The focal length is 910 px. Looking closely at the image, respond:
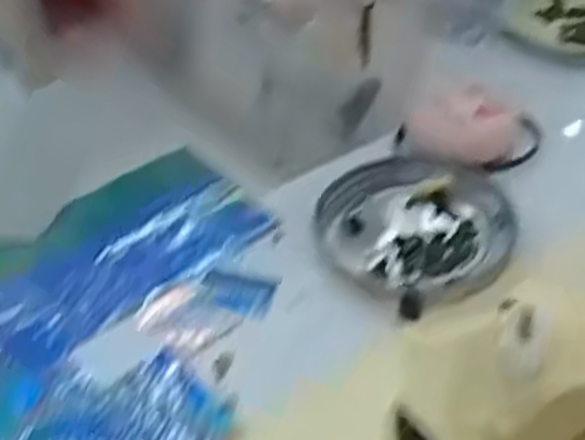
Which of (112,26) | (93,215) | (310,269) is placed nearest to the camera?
(310,269)

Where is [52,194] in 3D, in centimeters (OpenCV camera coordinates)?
(-10.7, -1.2, 40.4)

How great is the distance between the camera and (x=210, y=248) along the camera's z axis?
36.7 cm

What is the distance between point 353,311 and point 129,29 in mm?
204

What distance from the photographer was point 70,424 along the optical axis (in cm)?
30.8

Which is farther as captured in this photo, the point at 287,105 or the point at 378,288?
the point at 287,105

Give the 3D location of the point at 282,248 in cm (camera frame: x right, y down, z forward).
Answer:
(-0.4, 1.1, 36.4)

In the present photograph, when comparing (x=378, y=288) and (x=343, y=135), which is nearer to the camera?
(x=378, y=288)

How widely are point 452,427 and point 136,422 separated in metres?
0.11

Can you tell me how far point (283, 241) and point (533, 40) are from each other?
7.50 inches

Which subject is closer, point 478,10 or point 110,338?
point 110,338

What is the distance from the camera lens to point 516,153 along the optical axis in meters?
0.40

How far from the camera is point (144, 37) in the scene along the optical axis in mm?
452

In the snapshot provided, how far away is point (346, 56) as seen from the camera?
388mm

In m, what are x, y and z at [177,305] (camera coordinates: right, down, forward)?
(-0.044, 0.032, 0.345)

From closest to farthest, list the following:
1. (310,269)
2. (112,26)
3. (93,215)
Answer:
1. (310,269)
2. (93,215)
3. (112,26)

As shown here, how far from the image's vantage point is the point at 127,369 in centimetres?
32.6

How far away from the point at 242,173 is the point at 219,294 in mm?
71

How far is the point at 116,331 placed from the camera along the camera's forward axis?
34.1 cm

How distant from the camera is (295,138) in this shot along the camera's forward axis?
39.3cm

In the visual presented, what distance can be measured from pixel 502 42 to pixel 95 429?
284mm

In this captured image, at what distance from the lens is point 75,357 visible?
33.1 cm

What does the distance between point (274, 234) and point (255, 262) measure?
16 mm
